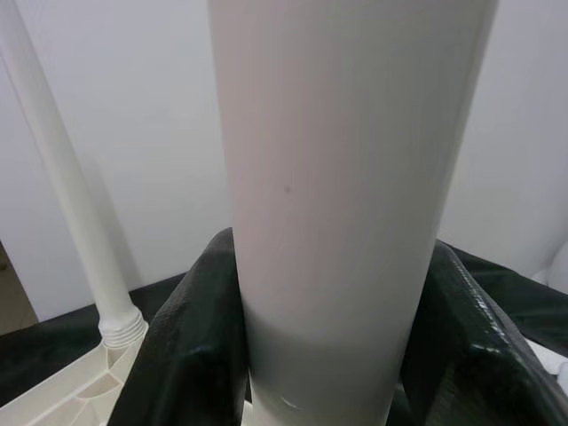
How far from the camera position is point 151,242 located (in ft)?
1.914

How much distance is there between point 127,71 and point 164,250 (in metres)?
0.277

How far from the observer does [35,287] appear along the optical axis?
1.757ft

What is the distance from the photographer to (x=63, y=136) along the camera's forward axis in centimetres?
36.4

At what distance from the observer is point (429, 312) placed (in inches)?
2.44

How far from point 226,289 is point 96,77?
51.5cm

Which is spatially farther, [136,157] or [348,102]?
[136,157]

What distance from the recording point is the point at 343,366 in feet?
0.203

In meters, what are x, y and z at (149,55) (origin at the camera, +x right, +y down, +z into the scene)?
(-0.191, -0.216, 0.489)

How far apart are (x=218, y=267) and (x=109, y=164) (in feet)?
1.698

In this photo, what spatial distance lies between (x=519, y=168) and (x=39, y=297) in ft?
3.091

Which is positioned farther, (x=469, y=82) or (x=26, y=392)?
(x=26, y=392)

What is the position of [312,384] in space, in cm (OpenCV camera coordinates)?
(0.4, 3.0, 6.5)

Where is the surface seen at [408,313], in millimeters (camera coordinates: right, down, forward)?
(20, 17, 62)

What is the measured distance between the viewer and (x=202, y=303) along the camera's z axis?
0.194 ft

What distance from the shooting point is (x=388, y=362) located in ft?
0.213

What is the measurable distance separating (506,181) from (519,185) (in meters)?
0.039

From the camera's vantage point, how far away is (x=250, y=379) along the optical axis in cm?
7.6

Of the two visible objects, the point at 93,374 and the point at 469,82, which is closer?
the point at 469,82

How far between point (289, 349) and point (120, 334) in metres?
0.426

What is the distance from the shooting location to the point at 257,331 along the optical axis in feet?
0.211
